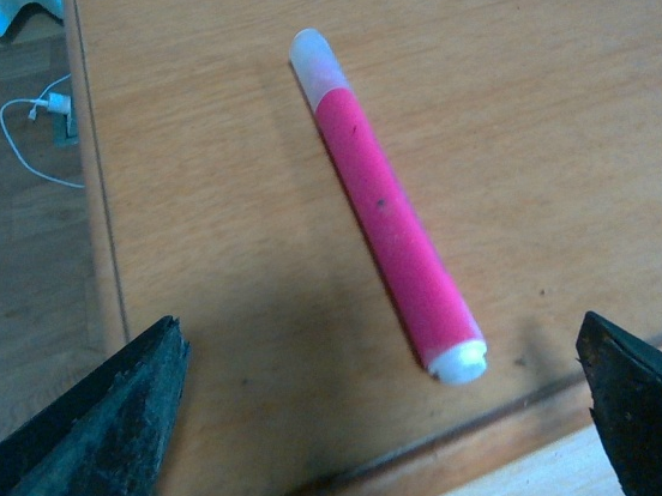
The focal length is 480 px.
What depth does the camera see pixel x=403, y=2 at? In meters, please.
Around 0.207 m

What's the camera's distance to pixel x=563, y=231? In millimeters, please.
Around 140 mm

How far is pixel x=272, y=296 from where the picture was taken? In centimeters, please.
Around 13.2 cm

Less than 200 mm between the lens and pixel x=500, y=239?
Yes

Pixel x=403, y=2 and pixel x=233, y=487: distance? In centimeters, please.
Around 19.7 cm

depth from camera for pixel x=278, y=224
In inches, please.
Around 5.7 in

